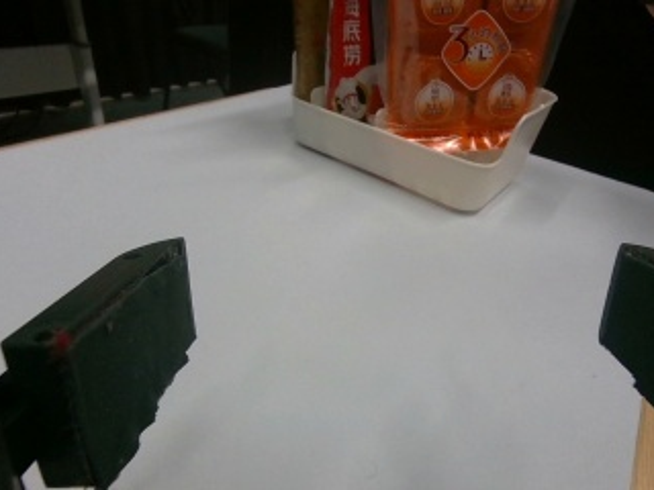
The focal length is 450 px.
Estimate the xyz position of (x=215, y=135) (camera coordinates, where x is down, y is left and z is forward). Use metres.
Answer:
(-0.114, 0.115, 0.471)

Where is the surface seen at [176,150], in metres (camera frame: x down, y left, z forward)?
(-0.091, 0.143, 0.433)

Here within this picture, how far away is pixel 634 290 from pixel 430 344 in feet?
0.596

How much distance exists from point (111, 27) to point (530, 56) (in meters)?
2.262

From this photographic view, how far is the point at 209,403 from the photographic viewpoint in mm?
212

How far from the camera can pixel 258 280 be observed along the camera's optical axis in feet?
0.944

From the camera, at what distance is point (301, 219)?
35.3 cm

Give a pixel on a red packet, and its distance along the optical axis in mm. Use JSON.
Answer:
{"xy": [350, 56], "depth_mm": 405}

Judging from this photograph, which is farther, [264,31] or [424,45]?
[264,31]

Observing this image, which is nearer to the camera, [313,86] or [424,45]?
[424,45]

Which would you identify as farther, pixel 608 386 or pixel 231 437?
pixel 608 386

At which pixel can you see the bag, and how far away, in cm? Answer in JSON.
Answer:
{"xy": [464, 62], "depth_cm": 35.5}

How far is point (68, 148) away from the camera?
16.24 inches

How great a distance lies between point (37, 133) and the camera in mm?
1881

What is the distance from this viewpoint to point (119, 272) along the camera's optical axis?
77 mm

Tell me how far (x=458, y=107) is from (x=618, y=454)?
277 mm

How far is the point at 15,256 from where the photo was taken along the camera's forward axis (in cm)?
28.5

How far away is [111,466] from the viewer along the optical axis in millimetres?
65

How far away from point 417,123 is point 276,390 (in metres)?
0.264
